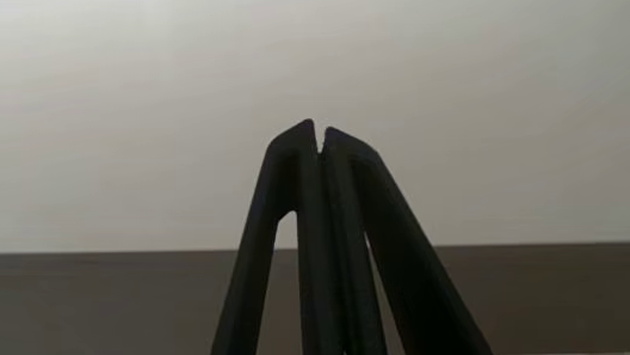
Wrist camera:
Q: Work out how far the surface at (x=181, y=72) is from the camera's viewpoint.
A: 43.6 centimetres
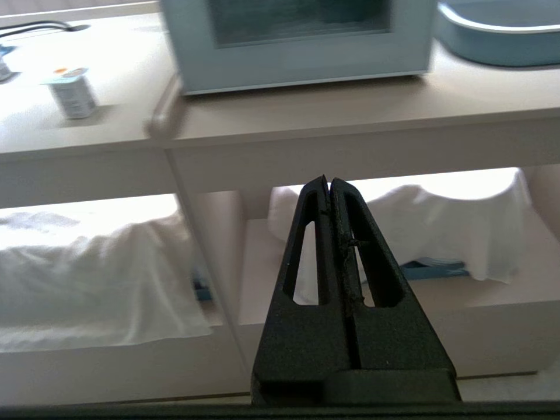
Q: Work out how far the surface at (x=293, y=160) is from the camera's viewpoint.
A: 54.7 centimetres
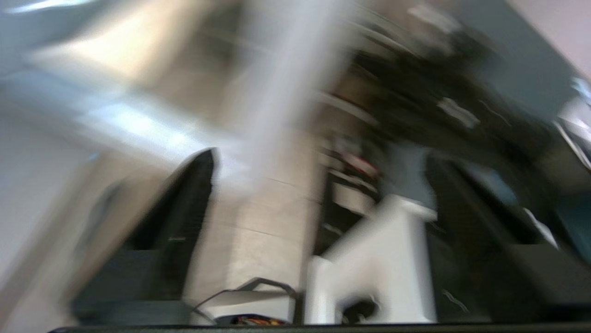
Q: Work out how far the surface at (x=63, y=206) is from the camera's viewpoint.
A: 37.7 centimetres
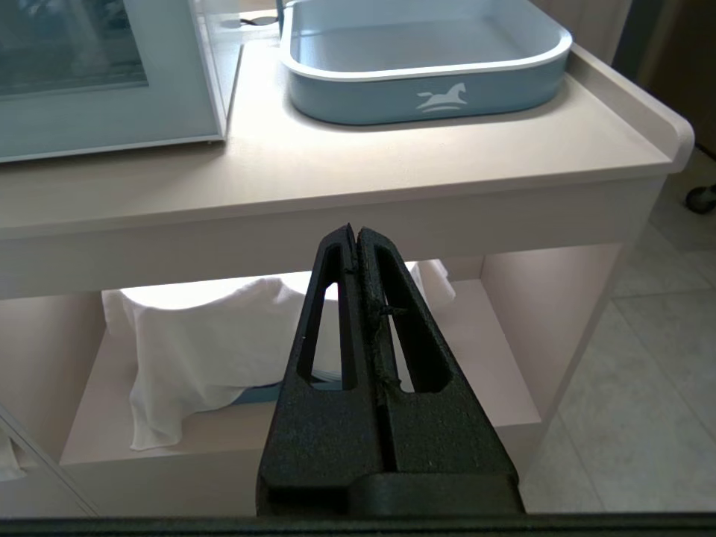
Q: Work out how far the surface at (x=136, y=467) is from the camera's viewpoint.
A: 79.5 centimetres
